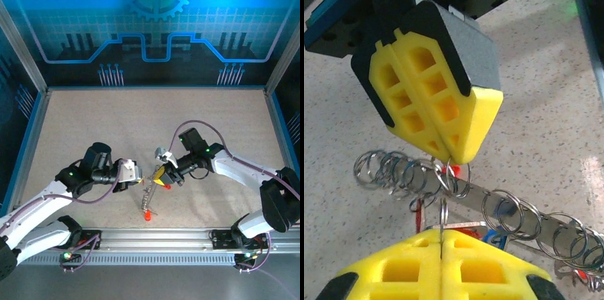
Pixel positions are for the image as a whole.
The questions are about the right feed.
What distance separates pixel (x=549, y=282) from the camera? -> About 6.2 cm.
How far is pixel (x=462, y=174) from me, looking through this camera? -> About 28.9 cm.
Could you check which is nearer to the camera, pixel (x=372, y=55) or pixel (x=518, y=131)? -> Pixel (x=372, y=55).
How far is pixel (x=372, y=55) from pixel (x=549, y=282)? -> About 10.8 cm.
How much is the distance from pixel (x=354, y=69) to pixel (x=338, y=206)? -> About 21.6 cm.
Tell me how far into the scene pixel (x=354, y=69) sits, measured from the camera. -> About 12.3 cm.
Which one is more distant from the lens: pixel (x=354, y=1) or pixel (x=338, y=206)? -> Pixel (x=338, y=206).
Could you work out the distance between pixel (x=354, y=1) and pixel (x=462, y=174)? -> About 20.6 cm.
